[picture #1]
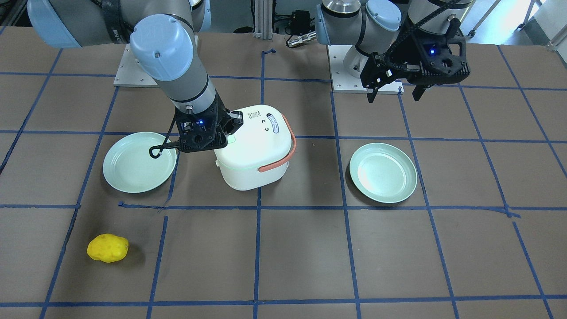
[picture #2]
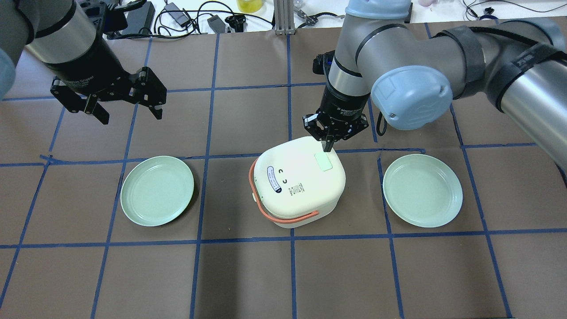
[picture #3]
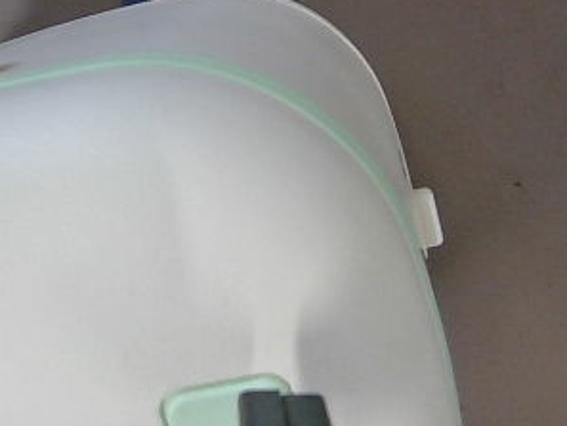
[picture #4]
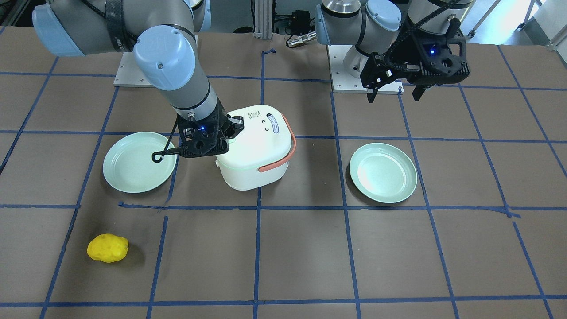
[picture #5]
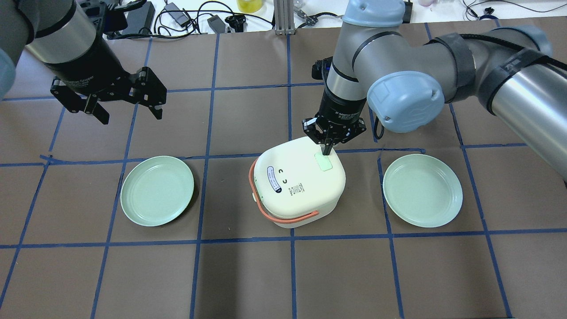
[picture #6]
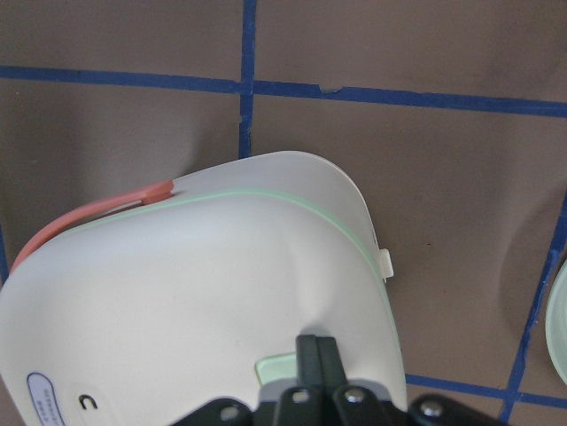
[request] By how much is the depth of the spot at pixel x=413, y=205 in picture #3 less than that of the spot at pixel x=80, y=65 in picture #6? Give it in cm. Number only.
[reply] 6.2
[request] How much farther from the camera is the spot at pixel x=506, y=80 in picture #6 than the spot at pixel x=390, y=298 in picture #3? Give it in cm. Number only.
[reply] 10.0
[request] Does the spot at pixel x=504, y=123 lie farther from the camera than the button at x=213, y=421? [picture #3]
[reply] yes
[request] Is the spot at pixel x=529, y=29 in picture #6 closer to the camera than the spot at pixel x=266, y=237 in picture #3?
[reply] no
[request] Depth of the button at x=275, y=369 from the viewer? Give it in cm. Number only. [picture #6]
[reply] 15.8
